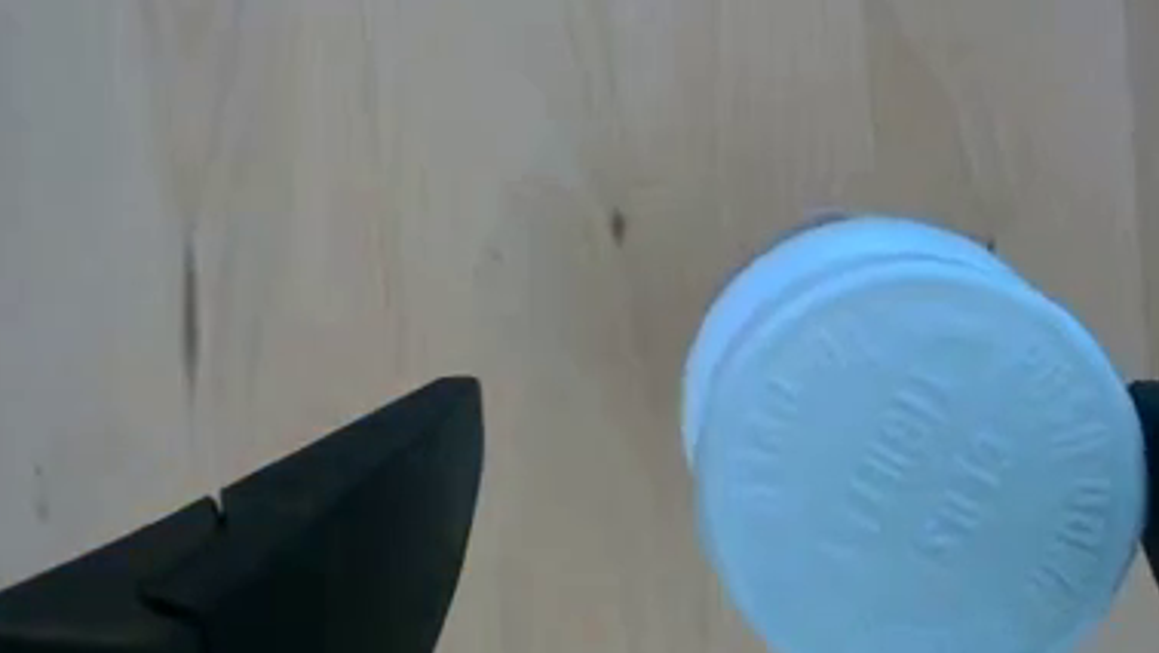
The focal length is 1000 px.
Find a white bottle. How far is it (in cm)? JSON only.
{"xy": [921, 495], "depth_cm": 9.4}
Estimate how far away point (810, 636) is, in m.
0.10
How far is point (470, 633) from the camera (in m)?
0.20
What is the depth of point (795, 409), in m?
0.10
